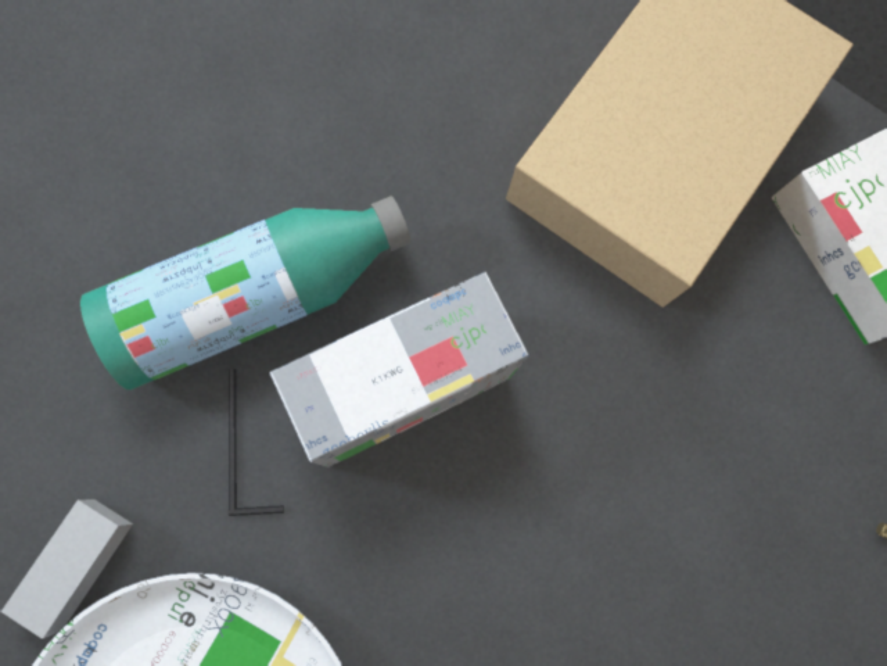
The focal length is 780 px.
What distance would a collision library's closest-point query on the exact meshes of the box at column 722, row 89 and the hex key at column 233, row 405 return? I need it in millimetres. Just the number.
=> 199
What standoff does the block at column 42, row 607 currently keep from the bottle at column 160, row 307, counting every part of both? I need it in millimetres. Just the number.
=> 65
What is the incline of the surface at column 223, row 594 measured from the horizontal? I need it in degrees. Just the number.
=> 28
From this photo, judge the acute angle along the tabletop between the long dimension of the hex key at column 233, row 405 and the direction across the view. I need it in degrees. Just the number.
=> 87
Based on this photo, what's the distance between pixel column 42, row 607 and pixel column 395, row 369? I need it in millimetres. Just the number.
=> 233
